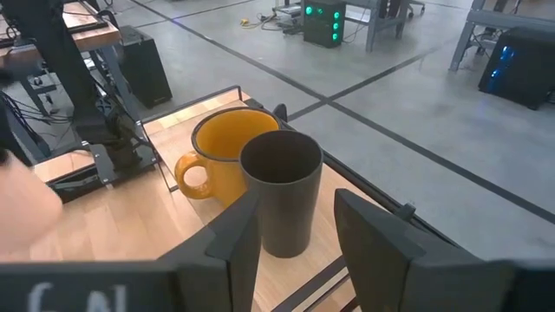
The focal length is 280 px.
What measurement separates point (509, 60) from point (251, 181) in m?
2.771

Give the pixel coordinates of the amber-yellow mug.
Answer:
[221, 156]

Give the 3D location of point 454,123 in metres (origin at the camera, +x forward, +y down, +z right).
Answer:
(2.098, -0.241, 1.318)

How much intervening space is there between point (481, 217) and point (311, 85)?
1685mm

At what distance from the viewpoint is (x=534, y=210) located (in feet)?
4.876

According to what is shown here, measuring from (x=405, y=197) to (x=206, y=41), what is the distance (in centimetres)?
307.2

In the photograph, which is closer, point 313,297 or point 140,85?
point 313,297

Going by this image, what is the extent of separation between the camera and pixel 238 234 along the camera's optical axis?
69mm

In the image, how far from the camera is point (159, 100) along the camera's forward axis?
2.558 meters

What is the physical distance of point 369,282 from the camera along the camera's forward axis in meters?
0.078

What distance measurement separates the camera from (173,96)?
8.512ft

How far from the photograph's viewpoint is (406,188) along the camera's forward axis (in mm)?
1640

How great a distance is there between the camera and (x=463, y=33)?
257.8 cm

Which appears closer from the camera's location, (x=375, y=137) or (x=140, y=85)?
(x=375, y=137)

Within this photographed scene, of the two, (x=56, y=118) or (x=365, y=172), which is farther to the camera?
(x=56, y=118)

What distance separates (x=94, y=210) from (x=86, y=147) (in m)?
0.224

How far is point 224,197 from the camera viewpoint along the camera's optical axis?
37.5 centimetres

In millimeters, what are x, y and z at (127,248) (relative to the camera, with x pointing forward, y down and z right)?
(508, 165, -267)
